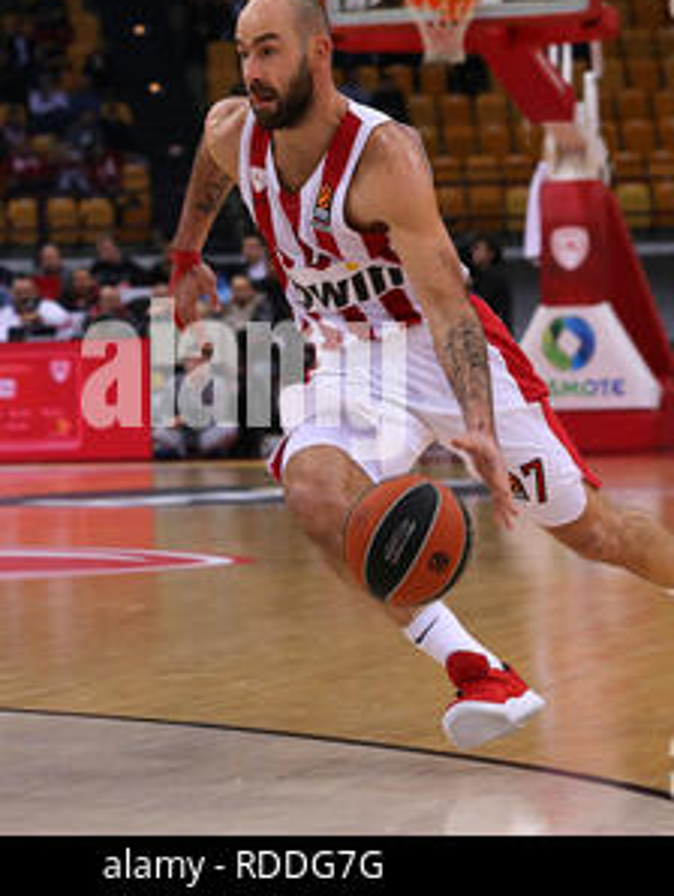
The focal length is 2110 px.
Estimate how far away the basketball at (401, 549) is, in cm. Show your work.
Opposite edges: (410, 473), (410, 608)
True size ≈ 29.7 cm
Apparent size = 608 - 473 = 135 px
Distance = focal length · true size / apparent size = 2110 · 29.7 / 135 = 464.2 cm
